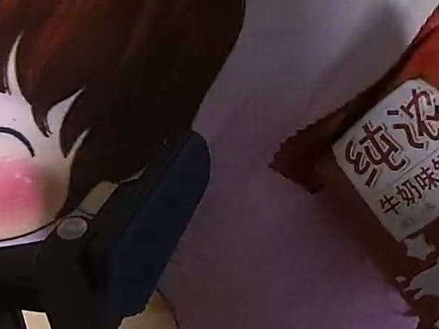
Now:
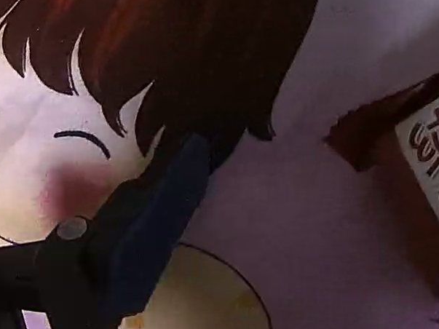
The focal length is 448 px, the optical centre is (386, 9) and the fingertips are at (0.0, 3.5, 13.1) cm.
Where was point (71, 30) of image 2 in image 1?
[12, 31]
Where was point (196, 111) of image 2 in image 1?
[120, 119]
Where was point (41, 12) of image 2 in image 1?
out of view
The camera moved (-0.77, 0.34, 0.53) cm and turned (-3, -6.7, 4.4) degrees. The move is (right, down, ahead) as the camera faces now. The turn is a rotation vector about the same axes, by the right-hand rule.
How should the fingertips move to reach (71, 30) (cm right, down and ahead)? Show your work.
Same point in image 1: (12, 31)
Lens distortion: too large to triangulate
Depth by eye ≈ 11.2 cm
Right of the camera ≈ -9.6 cm
Down from the camera ≈ 0.7 cm
Offset = (right, down, depth) − fingertips = (-9.6, 0.7, 11.2) − (0.0, 3.5, 13.1) = (-9.6, -2.8, -1.9) cm
Between the fingers? no
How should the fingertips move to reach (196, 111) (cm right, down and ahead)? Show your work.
Same point in image 1: (120, 119)
Lens distortion: too large to triangulate
Depth by eye ≈ 11.2 cm
Right of the camera ≈ -5.2 cm
Down from the camera ≈ 2.8 cm
Offset = (right, down, depth) − fingertips = (-5.2, 2.8, 11.2) − (0.0, 3.5, 13.1) = (-5.2, -0.7, -1.9) cm
Between the fingers? no
